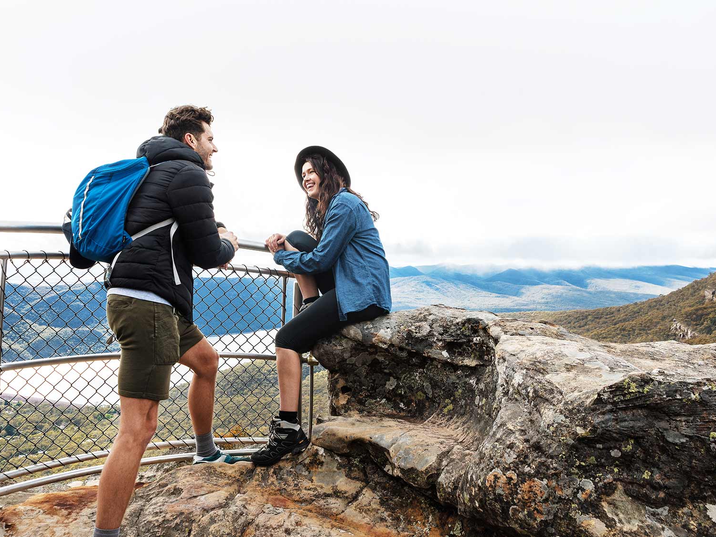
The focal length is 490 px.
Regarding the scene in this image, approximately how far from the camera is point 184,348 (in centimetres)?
289

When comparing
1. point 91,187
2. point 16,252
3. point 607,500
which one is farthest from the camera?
point 16,252

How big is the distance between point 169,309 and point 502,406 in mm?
1785

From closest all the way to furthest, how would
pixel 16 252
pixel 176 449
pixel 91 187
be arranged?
1. pixel 91 187
2. pixel 16 252
3. pixel 176 449

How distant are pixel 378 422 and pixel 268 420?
39.7 inches

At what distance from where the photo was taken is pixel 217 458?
131 inches

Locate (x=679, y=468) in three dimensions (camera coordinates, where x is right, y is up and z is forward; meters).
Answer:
(1.33, -0.83, 2.04)

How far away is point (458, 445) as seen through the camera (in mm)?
2752

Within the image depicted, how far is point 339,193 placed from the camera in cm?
344

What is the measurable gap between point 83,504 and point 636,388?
328 centimetres

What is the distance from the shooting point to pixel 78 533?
2770 mm

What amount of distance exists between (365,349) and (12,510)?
2456mm

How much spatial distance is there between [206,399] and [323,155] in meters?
1.95

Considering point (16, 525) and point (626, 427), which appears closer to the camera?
point (626, 427)

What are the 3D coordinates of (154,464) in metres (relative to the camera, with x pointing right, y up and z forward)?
(-1.57, -1.51, 3.70)

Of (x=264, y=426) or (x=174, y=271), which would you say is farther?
(x=264, y=426)

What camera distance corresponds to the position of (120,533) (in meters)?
2.70

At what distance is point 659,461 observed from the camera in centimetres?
207

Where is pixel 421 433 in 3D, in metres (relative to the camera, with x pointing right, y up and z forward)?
(0.38, -1.01, 2.99)

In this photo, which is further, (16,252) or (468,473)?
(16,252)

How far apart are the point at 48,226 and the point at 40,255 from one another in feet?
0.68

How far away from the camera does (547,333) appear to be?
3.11 metres

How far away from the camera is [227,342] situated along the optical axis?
3601 millimetres
